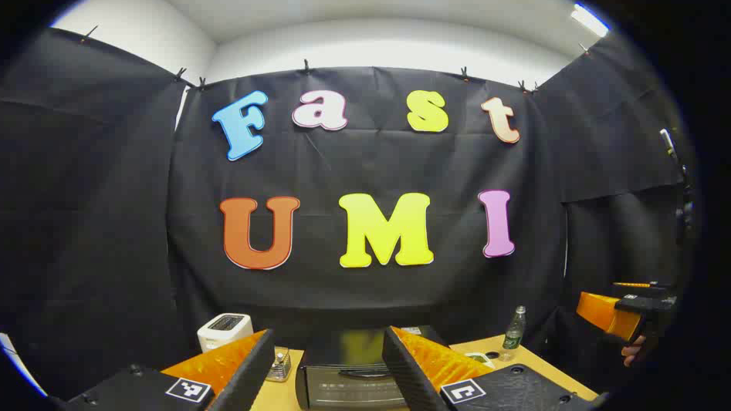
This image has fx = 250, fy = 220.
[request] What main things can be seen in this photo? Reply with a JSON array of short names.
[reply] ["large colourful letters", "black curtains", "white toaster", "oven", "bottle", "table", "orange and black gripper fingers", "hand", "ceiling light"]
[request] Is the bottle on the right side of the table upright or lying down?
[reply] The bottle is standing upright.
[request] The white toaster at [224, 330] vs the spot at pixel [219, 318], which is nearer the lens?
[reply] white toaster at [224, 330]
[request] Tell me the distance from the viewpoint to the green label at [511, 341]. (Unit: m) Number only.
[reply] 0.511
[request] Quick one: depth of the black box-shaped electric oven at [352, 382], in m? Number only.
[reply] 0.345
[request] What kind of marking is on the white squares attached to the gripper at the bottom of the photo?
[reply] Each white square has a black square marker with a white pattern inside it.
